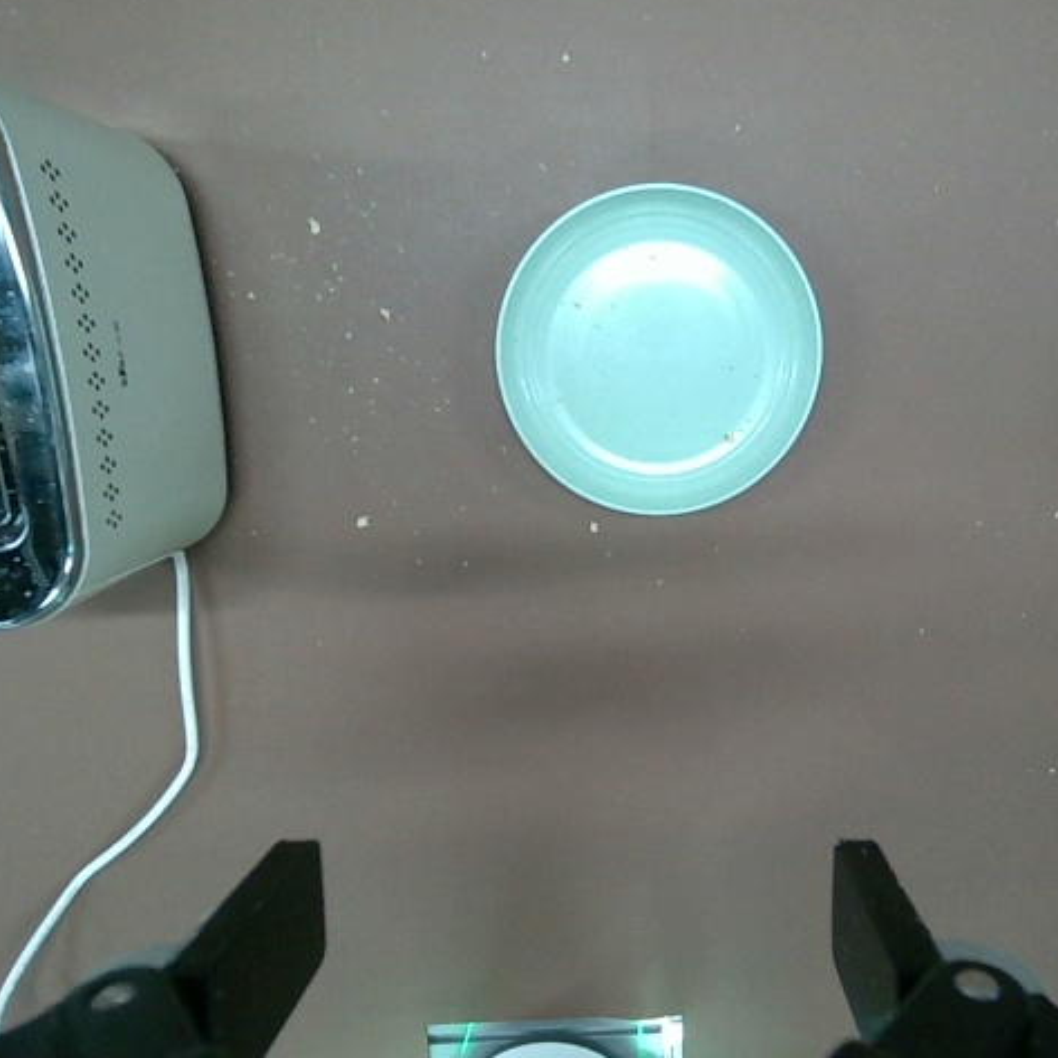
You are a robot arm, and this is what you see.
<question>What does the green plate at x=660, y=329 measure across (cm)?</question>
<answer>Around 19.9 cm.</answer>
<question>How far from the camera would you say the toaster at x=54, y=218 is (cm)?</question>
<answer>Around 37.8 cm.</answer>
